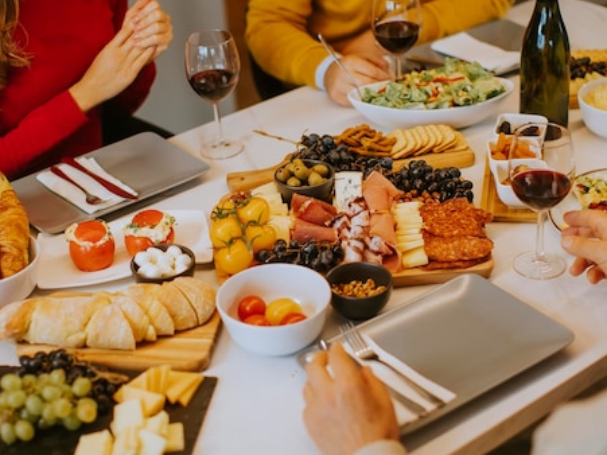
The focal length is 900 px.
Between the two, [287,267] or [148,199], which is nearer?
[287,267]

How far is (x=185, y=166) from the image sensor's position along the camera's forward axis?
6.85 ft

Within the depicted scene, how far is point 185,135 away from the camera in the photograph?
2.29 m

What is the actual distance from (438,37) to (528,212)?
1076 mm

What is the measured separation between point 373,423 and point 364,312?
0.30 m

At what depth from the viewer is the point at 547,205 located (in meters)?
1.59

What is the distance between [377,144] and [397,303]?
53 cm

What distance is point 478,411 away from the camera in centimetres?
134

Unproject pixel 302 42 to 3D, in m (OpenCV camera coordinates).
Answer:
(0.00, -0.55, 2.66)

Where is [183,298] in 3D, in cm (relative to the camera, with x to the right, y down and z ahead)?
(-20, 12, 153)

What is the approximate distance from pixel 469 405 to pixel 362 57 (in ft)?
4.30

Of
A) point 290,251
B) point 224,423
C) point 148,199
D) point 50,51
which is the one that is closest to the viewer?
point 224,423

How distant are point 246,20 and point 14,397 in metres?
1.80

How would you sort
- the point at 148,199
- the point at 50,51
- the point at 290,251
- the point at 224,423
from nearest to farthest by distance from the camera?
the point at 224,423
the point at 290,251
the point at 148,199
the point at 50,51

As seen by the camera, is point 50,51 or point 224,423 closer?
point 224,423

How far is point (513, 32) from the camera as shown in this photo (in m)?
2.60

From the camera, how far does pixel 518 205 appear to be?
1.80m

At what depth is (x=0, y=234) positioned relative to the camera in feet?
5.45

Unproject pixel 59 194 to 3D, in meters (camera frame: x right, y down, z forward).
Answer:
(-0.54, -0.07, 2.00)

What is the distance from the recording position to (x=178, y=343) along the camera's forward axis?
1497mm

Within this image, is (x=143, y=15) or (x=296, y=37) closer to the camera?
(x=143, y=15)

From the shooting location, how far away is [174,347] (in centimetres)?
149

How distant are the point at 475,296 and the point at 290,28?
1429 mm
